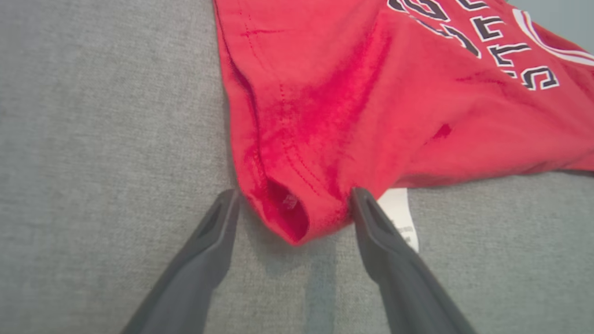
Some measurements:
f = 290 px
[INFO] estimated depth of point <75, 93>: 10.8 centimetres
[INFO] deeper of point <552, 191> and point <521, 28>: point <521, 28>
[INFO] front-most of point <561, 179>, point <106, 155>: point <106, 155>
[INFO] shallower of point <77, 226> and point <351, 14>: point <77, 226>
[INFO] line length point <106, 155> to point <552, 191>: 24.0 centimetres
